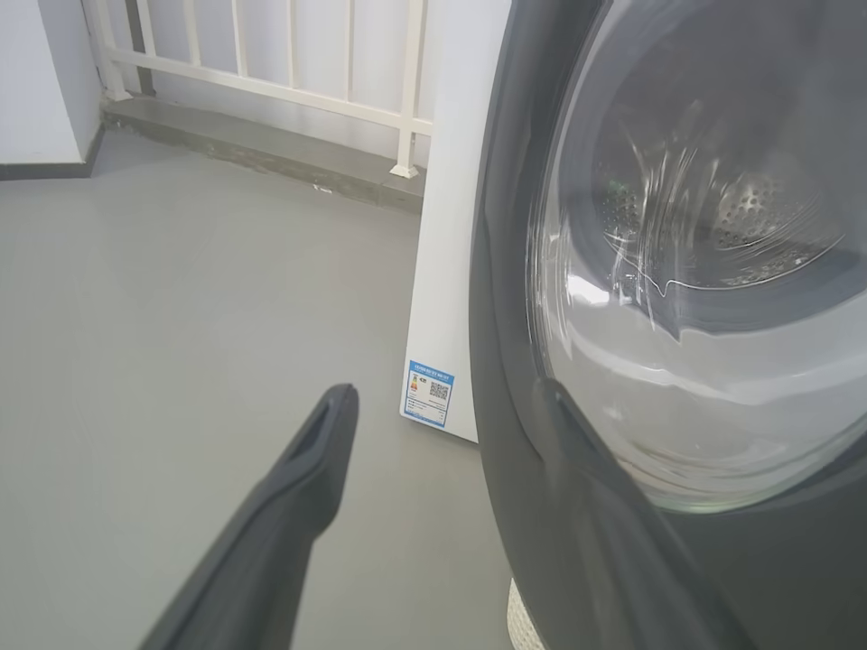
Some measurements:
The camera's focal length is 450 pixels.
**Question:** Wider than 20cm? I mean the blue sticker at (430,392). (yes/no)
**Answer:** No.

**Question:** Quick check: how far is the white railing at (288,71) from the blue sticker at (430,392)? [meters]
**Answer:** ~1.108m

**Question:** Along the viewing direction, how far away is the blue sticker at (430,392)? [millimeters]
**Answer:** Approximately 611mm.

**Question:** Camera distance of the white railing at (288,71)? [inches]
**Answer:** Depth: 49.1in.

